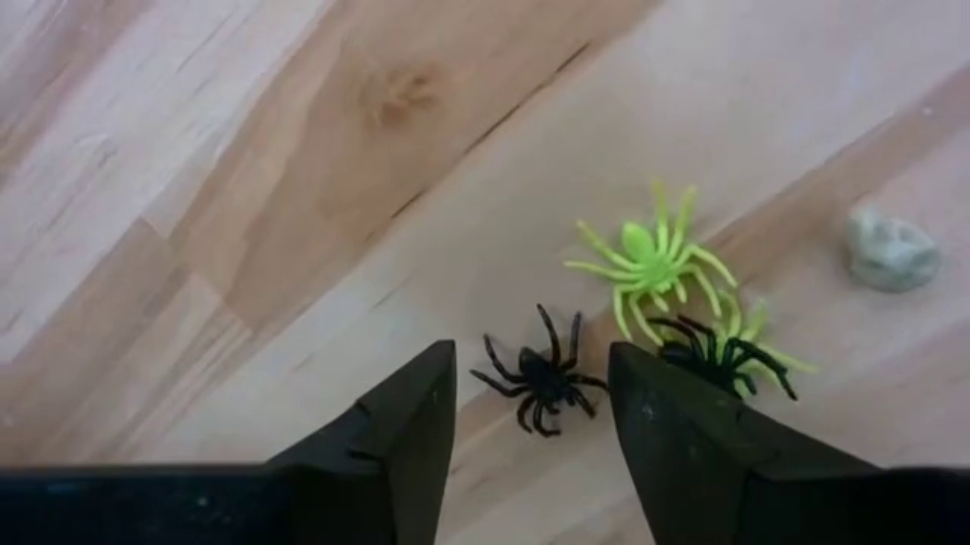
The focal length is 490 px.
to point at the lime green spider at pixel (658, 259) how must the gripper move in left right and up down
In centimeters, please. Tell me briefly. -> About 2.6cm to the right and 2.3cm up.
